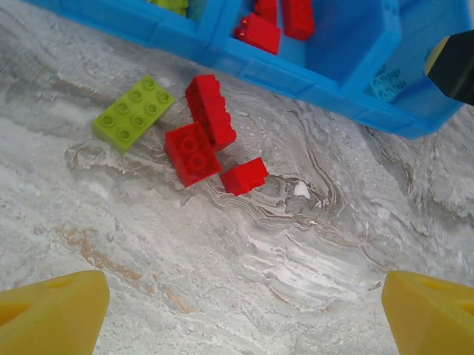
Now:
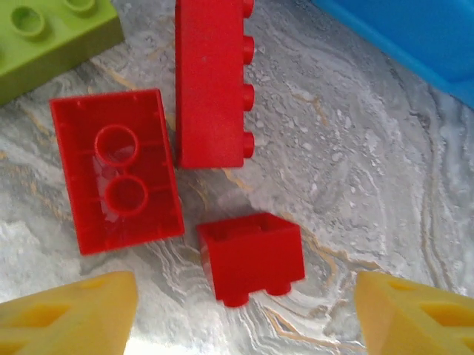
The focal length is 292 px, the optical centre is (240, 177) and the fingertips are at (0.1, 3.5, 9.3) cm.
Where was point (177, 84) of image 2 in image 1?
[198, 120]
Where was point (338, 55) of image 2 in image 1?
[251, 95]
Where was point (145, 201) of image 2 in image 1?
[205, 162]
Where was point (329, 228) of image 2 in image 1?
[271, 166]
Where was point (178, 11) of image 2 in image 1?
[197, 94]
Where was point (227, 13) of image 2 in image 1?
[214, 91]
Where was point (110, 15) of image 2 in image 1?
[173, 101]
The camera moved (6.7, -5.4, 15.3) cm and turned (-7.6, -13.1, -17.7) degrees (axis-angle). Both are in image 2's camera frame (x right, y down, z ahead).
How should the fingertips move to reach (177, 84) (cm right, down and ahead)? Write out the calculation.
In image 1: (198, 120)
Lens distortion: small
Corrected for the turn = (198, 120) rotated by (7.6, 13.1, 17.7) degrees = (290, 79)
Disparity in x = 290 - 177 = 113 px
Pixels from centre = 290 - 240 = 50 px
Depth = (focal length * move right - pixels from centre * move ahead) / disparity = (292 * 6.7 - 50 * 15.3) / 113 = (1956.4 - 765) / 113 = 1191.4 / 113 = 10.5 cm
Right of the camera = (x - centre x) * depth / focal length = (177 - 240) * 10.5 / 292 = -2.3 cm
Down from the camera = (y - centre y) * depth / focal length = (84 - 177) * 10.5 / 292 = -3.3 cm
Offset = (right, down, depth) - fingertips = (-2.3, -3.3, 10.5) - (0.1, 3.5, 9.3) = (-2.4, -6.8, 1.2) cm
If I closed now, would that point be between the fingertips? no
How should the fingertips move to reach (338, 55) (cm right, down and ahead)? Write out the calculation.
In image 1: (251, 95)
Lens distortion: small, but the parallax is too slight for a reliable depth
Depth ≈ 13.4 cm
Right of the camera = (x - centre x) * depth / focal length = (338 - 240) * 13.4 / 292 = 4.5 cm
Down from the camera = (y - centre y) * depth / focal length = (55 - 177) * 13.4 / 292 = -5.6 cm
Offset = (right, down, depth) - fingertips = (4.5, -5.6, 13.4) - (0.1, 3.5, 9.3) = (4.4, -9.1, 4.1) cm
If I closed now, would that point be between the fingertips? no
